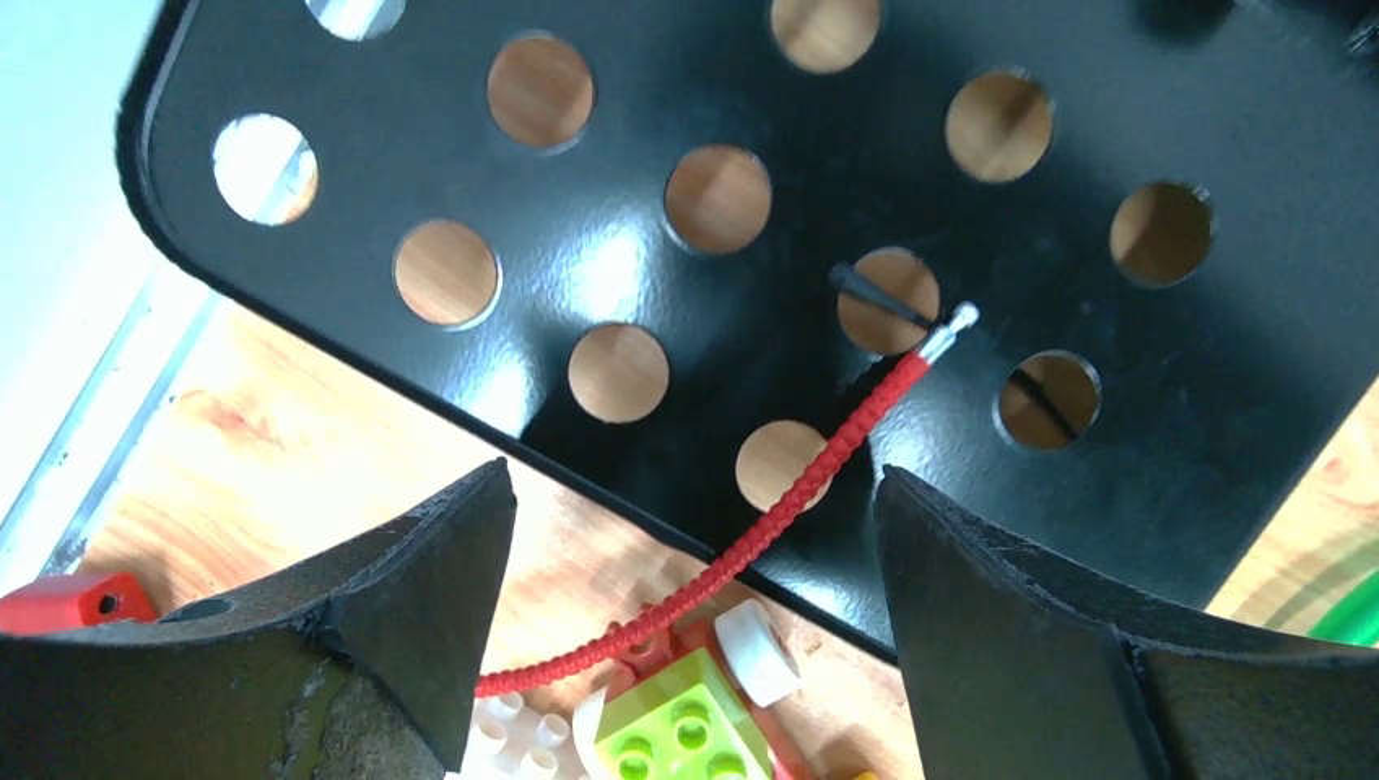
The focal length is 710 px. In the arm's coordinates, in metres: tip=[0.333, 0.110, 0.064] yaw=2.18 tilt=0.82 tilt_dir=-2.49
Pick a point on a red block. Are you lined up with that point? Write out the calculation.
Red block: at (64, 602)
Spot straight below the gripper: (697, 471)
Error right in the image ≈ -0.171 m
Error up in the image ≈ -0.044 m
Image right, in the arm's axes = (cos(yaw), sin(yaw)) = (cos(2.18), sin(2.18)) = (-0.572, 0.820)
Image up, in the arm's axes = (-sin(yaw), cos(yaw)) = (-0.820, -0.572)
Move = error right × image right + error up × image up = -0.171 × (-0.572, 0.820) + (-0.044) × (-0.820, -0.572) = (0.134, -0.115) m
Goal = tip + move = (0.333, 0.110) + (0.134, -0.115) = (0.467, -0.005) m
Distance to move = √(0.134² + (-0.115)²) = 0.177 m
Lined up (within 0.02 m)? 0.177 ≥ 0.02, so no
